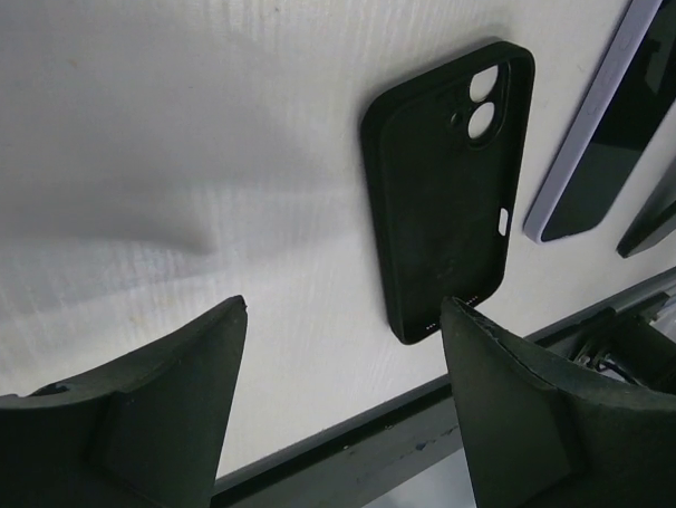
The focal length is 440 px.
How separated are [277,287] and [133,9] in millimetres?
107

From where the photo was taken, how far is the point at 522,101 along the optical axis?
6.89 inches

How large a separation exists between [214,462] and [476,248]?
0.168 meters

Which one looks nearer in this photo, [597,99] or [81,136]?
[81,136]

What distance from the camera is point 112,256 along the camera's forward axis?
0.436ft

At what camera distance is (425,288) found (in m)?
0.228

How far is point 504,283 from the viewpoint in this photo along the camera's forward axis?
289mm

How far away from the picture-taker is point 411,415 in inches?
13.44

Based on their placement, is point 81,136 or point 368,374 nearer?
point 81,136

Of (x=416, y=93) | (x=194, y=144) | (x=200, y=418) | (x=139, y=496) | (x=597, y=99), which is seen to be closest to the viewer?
(x=139, y=496)

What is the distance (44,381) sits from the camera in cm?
14.7

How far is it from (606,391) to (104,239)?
12.9cm

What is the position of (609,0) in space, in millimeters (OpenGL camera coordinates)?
(113, 106, -178)

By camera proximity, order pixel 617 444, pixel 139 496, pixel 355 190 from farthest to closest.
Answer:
1. pixel 355 190
2. pixel 139 496
3. pixel 617 444

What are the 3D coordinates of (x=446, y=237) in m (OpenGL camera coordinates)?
(0.053, 0.008, -0.210)

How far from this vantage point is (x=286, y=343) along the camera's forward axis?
0.204m

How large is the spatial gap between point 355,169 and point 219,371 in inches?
3.37

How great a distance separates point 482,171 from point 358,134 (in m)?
0.070

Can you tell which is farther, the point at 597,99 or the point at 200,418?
the point at 597,99

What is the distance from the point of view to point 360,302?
215mm

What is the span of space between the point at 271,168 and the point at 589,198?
20.4cm

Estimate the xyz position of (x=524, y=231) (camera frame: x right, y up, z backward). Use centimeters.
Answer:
(11.2, 1.3, -25.8)

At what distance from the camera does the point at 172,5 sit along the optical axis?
103mm
